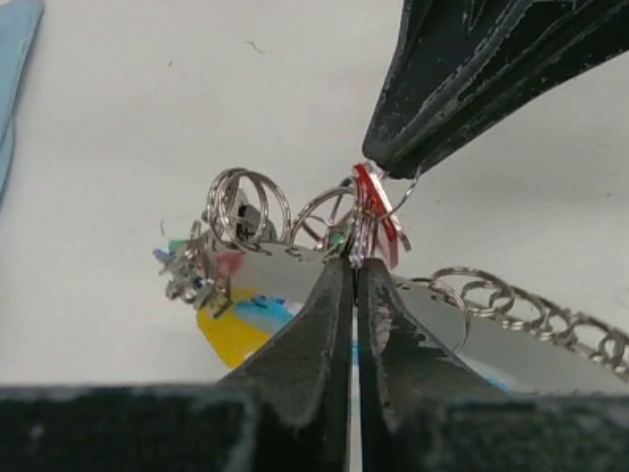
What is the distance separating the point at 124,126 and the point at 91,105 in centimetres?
3.5

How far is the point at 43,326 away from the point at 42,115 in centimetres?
15.3

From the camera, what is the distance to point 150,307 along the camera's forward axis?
0.327 metres

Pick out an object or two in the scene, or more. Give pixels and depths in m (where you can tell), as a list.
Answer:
- red-tagged key [375,208]: 0.155 m
- coil [547,317]

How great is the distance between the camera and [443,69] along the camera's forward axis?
0.422 feet

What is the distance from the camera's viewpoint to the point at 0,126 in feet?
1.323

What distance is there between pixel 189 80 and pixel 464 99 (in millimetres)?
304

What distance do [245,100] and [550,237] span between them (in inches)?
7.78

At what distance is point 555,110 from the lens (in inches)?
12.74

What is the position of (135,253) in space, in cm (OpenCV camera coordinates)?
(-9.6, 0.9, 34.5)

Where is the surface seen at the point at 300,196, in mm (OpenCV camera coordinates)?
(-7, -22, 337)

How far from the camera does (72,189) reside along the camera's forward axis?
378 millimetres

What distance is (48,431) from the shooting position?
1.35 inches

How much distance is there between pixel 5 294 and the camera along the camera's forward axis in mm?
354

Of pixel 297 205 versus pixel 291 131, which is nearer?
pixel 297 205

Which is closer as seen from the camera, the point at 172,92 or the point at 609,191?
the point at 609,191

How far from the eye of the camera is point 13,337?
339mm

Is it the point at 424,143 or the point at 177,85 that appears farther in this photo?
the point at 177,85
